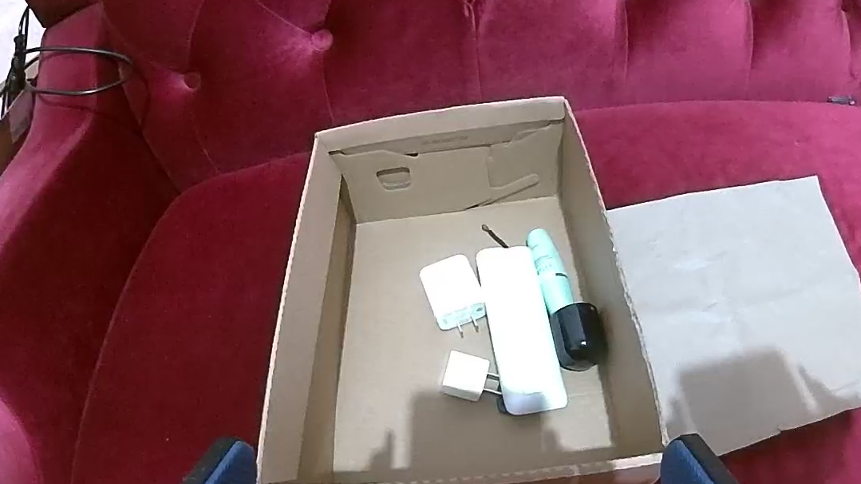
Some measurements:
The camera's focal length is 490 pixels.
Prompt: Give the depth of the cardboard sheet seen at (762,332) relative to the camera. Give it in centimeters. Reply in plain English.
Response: The camera is separated from the cardboard sheet seen at (762,332) by 35.9 cm.

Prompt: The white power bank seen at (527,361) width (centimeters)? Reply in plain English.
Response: To grasp the white power bank seen at (527,361), the gripper must open about 4.4 cm.

